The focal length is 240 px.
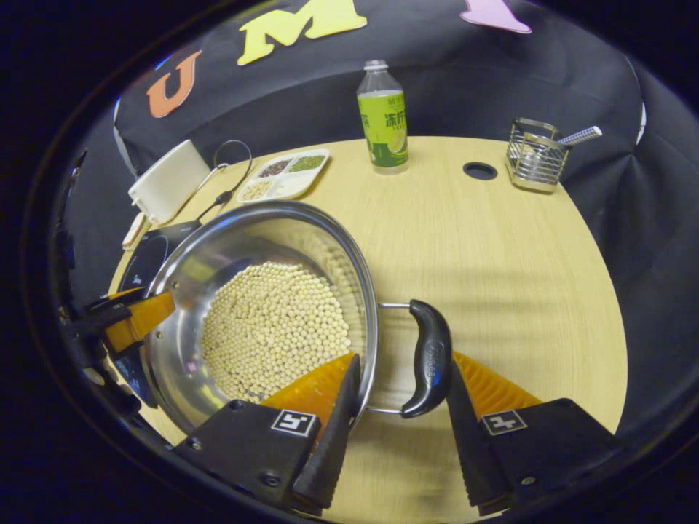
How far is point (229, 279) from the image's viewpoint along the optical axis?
0.866 feet

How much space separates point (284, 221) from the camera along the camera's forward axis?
0.707 ft

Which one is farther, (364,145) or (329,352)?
(364,145)

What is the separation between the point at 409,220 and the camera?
274mm

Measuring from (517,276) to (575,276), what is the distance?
8.0 cm

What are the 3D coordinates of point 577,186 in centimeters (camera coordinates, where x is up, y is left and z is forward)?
(27.6, -66.1, 41.2)

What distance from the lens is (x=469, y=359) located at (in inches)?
4.40

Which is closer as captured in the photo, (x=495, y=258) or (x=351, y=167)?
(x=495, y=258)

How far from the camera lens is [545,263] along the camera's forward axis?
18.8 centimetres

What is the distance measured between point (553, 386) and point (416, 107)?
0.65 meters

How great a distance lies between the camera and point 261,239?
0.801 feet

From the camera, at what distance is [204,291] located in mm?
253

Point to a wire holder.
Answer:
(534, 157)

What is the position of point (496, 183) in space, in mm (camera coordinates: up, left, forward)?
(141, -215, 284)

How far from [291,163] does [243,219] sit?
0.26 m

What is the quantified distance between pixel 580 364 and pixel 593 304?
80 millimetres

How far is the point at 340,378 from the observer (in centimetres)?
11.1

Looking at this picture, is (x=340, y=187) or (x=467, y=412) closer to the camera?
(x=467, y=412)
